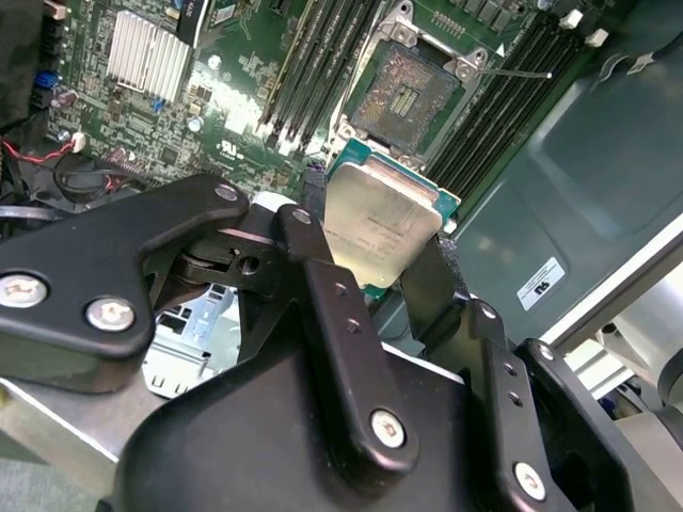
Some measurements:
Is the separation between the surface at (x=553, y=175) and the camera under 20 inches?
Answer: yes
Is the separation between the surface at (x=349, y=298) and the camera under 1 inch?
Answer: no
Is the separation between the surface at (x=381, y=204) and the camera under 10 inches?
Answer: yes
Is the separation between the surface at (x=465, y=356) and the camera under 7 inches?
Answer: yes
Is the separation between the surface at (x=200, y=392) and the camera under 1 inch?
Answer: no
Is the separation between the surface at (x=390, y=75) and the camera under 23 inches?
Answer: yes
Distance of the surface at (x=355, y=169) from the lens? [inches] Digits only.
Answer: 5.3
